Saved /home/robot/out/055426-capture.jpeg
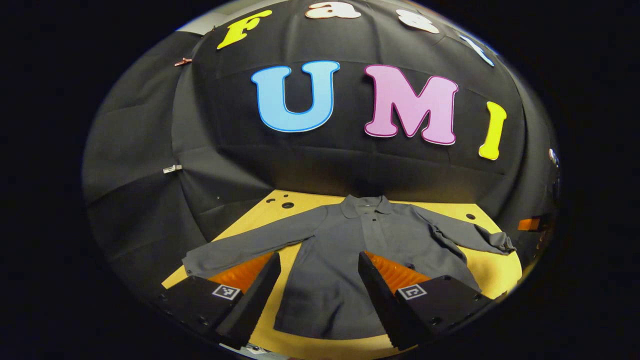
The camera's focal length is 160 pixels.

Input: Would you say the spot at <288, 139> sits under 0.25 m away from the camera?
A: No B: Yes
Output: A
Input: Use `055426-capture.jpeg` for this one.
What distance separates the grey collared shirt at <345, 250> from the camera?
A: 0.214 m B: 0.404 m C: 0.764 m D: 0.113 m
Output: B
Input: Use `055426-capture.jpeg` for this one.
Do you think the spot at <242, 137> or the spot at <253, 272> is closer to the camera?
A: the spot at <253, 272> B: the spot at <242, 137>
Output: A
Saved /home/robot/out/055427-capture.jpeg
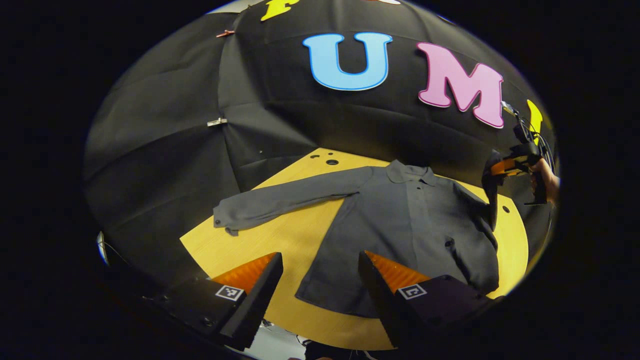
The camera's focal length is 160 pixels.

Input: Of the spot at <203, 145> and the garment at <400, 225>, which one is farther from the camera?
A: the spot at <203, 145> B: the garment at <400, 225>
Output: A
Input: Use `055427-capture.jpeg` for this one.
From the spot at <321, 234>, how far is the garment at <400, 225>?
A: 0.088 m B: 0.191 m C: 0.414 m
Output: B
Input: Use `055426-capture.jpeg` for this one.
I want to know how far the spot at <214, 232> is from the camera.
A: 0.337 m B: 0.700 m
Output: B
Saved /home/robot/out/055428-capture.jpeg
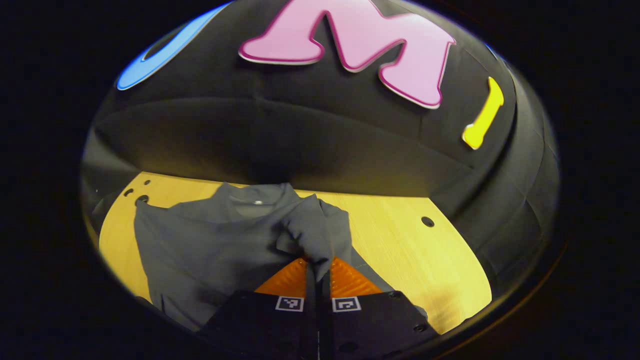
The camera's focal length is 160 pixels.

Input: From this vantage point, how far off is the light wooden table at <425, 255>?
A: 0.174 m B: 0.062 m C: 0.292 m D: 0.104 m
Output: C
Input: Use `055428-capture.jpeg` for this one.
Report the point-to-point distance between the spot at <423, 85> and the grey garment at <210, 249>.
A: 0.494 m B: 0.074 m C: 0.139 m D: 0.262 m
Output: A
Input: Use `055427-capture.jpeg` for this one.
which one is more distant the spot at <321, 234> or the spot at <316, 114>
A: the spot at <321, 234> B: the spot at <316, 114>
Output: B
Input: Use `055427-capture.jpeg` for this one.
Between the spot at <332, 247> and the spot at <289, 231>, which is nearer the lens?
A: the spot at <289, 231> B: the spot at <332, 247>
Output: B
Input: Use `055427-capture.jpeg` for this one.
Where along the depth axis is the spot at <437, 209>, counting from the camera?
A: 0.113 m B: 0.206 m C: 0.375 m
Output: C
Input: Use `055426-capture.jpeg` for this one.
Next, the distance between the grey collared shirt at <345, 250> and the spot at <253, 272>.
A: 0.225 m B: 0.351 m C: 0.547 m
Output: B
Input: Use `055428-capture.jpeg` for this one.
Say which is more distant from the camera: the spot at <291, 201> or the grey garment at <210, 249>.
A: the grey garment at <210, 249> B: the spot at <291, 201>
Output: B
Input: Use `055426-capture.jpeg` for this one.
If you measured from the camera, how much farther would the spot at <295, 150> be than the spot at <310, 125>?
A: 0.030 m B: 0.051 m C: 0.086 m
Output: C
